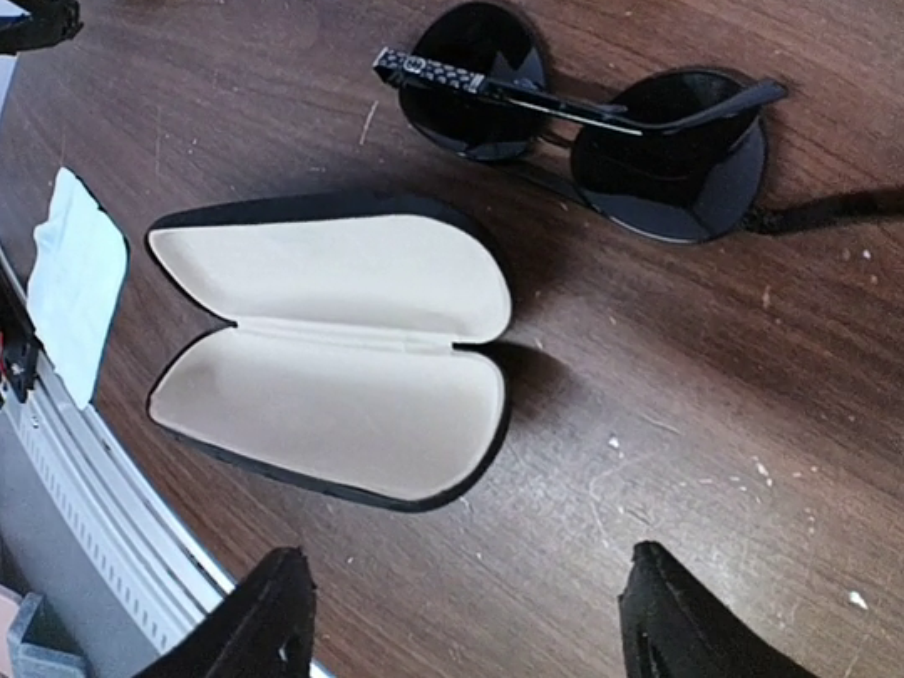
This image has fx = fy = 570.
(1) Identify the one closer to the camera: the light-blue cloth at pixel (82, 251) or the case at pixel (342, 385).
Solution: the case
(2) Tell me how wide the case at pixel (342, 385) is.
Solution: about 90 mm
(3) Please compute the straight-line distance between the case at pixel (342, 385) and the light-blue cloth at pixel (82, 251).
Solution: about 253 mm
